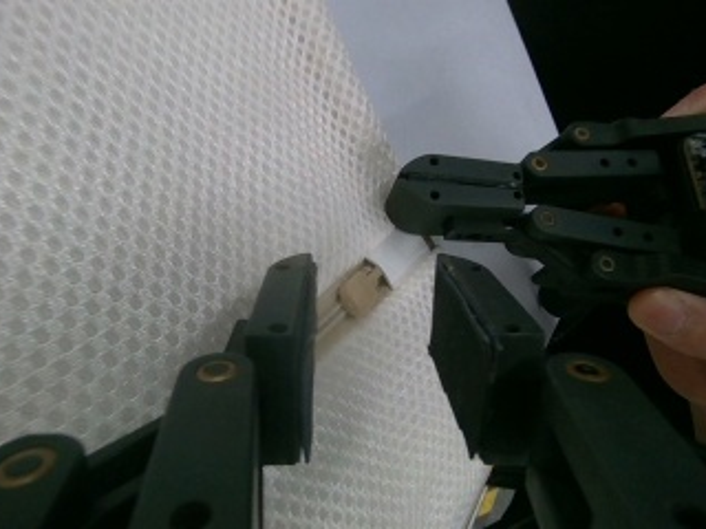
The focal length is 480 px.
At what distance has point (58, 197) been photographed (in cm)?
9.4

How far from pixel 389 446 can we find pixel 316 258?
6.3 cm

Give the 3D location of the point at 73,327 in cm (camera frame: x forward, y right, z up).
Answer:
(9.2, -5.5, -1.2)

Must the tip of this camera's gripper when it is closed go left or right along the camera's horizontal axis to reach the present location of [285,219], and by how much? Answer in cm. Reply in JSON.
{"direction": "left", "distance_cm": 2.3}

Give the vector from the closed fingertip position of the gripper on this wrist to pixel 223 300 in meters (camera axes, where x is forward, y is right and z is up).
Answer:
(0.003, -0.036, -0.001)

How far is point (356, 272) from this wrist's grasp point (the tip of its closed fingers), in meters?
0.034

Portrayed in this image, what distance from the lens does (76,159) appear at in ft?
0.320

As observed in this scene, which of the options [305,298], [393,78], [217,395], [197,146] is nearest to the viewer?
[217,395]

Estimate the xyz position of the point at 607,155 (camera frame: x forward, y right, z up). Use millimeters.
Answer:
(165, 86, 37)

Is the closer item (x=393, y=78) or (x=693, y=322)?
(x=693, y=322)

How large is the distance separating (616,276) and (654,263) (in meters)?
0.012

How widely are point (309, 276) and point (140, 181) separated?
4.7 cm

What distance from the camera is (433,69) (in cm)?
22.6

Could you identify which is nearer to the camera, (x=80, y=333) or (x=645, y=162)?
(x=80, y=333)

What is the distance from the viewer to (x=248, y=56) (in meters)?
0.138

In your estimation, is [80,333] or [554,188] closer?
[80,333]

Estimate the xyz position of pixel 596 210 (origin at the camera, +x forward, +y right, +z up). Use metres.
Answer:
(0.177, 0.088, 0.020)

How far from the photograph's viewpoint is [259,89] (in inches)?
5.48

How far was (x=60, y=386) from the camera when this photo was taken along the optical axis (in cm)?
8.8

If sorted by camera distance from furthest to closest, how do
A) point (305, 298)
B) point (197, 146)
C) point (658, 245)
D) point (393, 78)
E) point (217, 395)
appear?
point (393, 78) > point (658, 245) > point (197, 146) > point (305, 298) > point (217, 395)

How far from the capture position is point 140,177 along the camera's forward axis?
108 mm

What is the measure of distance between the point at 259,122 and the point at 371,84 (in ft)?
0.220

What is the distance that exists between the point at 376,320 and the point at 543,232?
2.30 inches

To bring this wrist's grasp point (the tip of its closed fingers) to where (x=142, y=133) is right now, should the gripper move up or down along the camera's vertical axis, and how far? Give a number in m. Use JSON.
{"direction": "up", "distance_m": 0.038}

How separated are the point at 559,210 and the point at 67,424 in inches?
5.65

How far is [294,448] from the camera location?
0.242ft

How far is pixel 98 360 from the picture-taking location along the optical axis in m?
0.094
